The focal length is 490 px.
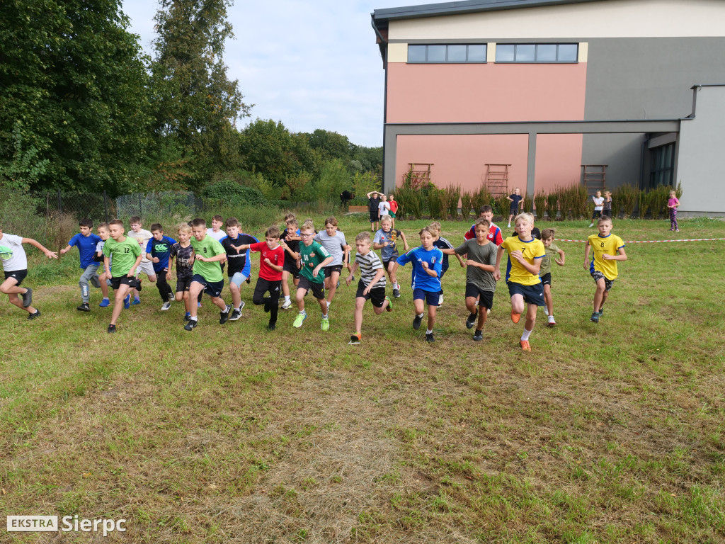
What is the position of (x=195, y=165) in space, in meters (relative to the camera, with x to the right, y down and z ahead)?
(-12.47, -7.93, 36.62)

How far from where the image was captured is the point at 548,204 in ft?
75.3

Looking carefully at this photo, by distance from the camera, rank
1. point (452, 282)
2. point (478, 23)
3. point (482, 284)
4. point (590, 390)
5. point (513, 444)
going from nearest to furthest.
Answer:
point (513, 444) → point (590, 390) → point (482, 284) → point (452, 282) → point (478, 23)

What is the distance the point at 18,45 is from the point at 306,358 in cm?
1765

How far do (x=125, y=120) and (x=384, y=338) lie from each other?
20547 millimetres

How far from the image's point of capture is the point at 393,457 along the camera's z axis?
4.12m

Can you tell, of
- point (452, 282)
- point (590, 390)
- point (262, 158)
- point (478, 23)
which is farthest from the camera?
point (262, 158)

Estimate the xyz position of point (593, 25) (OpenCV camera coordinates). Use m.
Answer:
(12.36, -13.15, 26.30)

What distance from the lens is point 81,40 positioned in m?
19.1

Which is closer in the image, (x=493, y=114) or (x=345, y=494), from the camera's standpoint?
(x=345, y=494)

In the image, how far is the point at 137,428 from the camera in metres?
4.62

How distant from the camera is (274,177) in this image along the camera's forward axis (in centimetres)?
5747

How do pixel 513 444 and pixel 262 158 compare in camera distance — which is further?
pixel 262 158

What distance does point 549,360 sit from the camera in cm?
635

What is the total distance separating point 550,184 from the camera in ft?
88.7

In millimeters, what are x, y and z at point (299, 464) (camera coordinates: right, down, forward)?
(-512, 1571, 4020)

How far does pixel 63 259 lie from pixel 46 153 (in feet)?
25.0

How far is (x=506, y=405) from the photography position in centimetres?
507

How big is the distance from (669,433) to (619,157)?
1023 inches

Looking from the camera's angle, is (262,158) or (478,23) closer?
(478,23)

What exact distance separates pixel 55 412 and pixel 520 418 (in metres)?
4.63

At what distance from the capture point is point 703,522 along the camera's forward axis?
3260 millimetres

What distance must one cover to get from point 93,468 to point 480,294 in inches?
206
